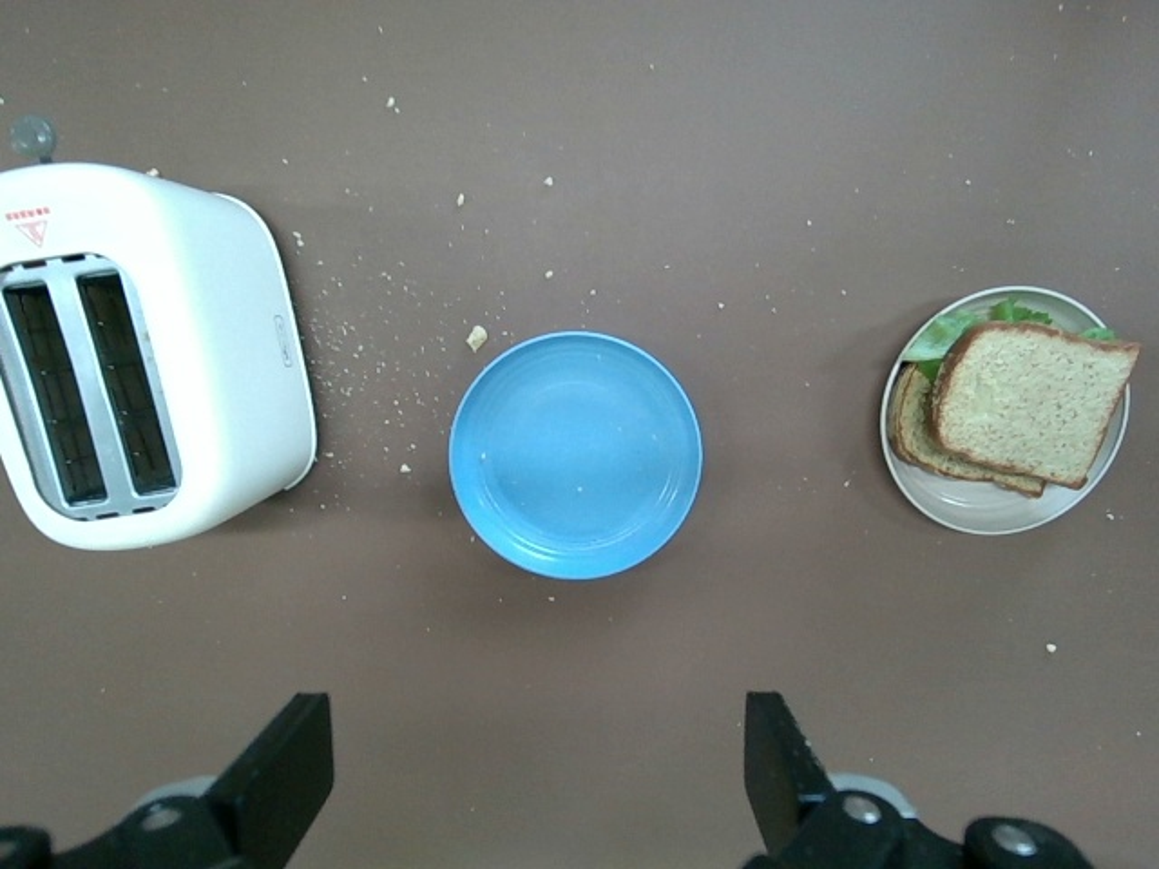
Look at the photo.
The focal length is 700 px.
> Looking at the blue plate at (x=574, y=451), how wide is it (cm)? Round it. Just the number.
20
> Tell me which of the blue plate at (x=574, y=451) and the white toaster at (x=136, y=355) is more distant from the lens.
blue plate
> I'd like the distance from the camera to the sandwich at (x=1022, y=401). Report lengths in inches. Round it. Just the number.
20
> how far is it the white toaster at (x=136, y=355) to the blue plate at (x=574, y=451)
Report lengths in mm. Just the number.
306
